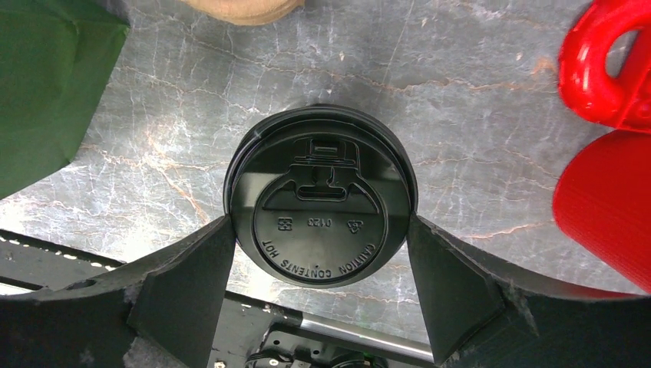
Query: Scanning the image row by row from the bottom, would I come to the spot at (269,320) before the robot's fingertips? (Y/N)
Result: Y
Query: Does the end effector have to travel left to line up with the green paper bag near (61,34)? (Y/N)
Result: Y
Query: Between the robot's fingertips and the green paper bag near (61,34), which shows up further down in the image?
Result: the robot's fingertips
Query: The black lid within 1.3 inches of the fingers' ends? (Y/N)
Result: Y
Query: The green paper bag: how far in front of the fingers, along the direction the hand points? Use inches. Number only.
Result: 2.7
